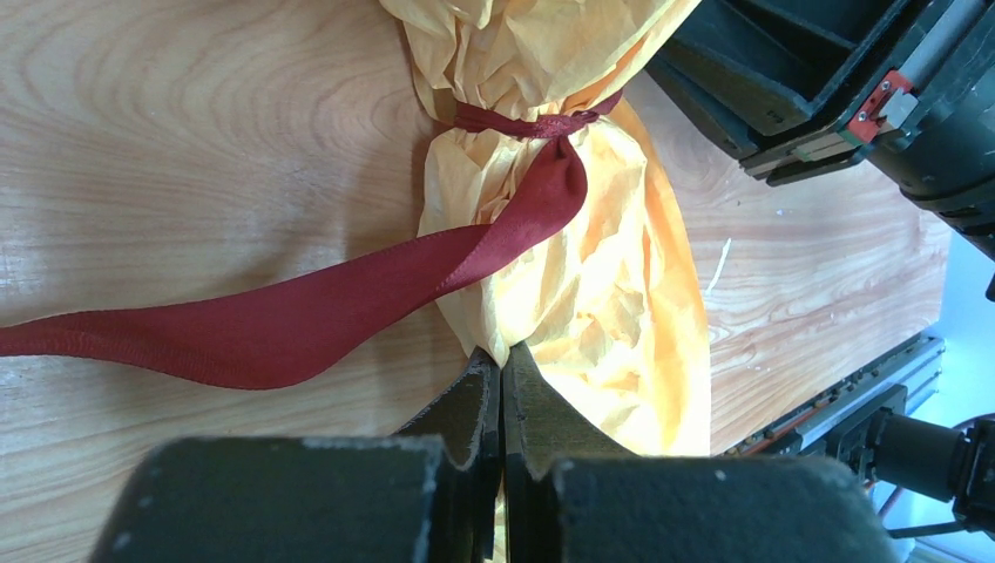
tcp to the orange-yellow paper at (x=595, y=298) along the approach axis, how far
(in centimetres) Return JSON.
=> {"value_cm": 1}
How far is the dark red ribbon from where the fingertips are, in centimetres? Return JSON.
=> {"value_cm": 7}
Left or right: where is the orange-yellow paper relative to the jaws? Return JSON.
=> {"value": "right"}
